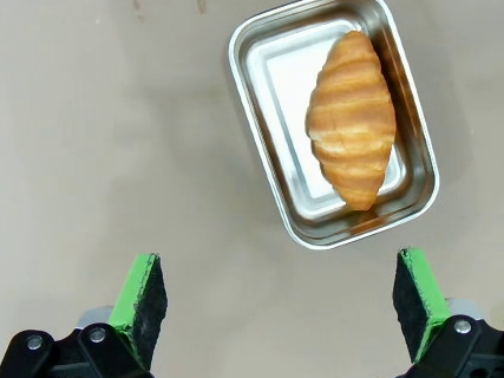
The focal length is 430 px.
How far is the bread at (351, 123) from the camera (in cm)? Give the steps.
True span: about 12.5 cm
Edges: (329, 52), (375, 199)
Span in pixels = sqrt((375 - 329)^2 + (199 - 52)^2) = 154 px
Distance = focal length * true span / span in pixels = 430 * 12.5 / 154 = 34.9 cm
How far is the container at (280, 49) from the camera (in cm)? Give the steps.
True span: about 19.0 cm
Edges: (298, 2), (373, 233)
Span in pixels = sqrt((373 - 298)^2 + (233 - 2)^2) = 243 px
Distance = focal length * true span / span in pixels = 430 * 19.0 / 243 = 33.6 cm
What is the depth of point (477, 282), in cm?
38.6
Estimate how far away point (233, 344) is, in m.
0.387
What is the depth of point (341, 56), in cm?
33.2
